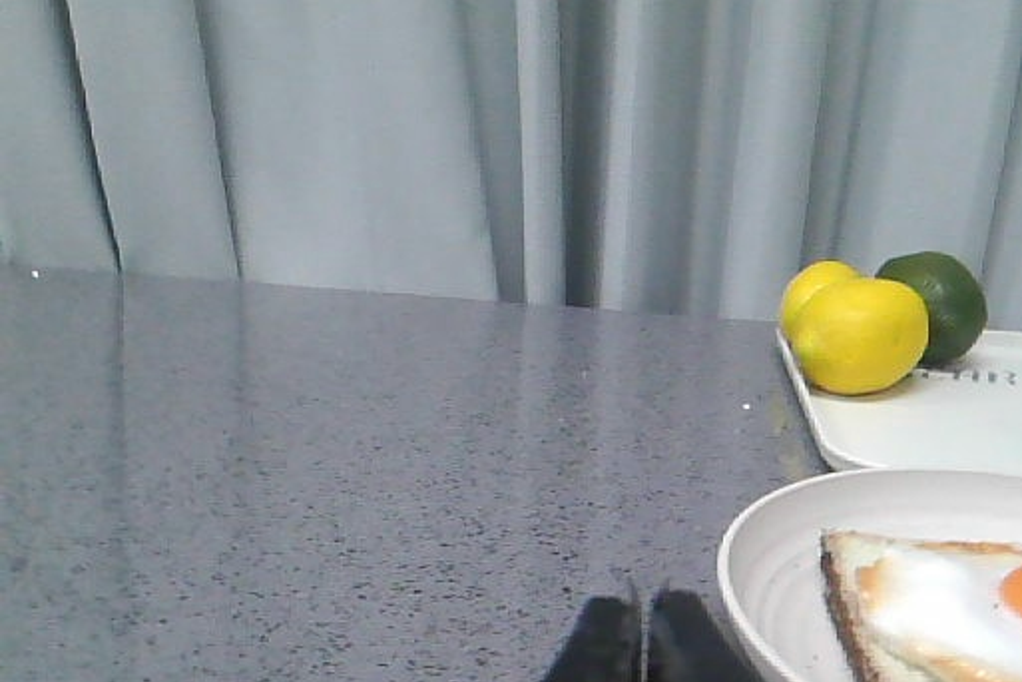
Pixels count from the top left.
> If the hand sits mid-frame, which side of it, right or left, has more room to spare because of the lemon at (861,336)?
Left.
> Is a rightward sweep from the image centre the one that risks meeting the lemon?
Yes.
